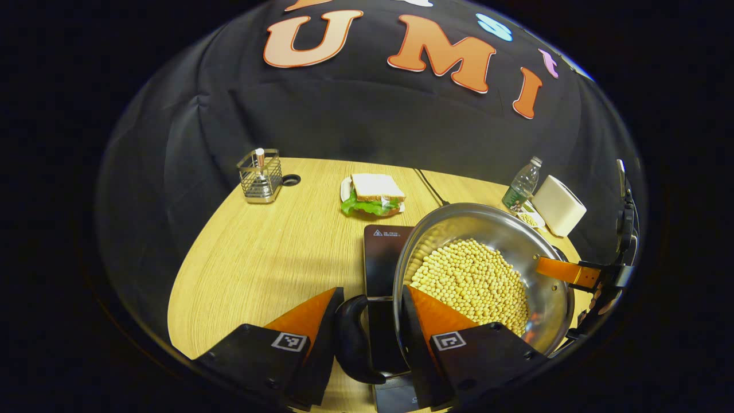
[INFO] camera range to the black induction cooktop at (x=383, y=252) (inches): 10.1
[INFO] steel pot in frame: Yes.
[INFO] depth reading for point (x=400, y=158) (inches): 24.4
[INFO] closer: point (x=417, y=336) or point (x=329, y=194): point (x=417, y=336)
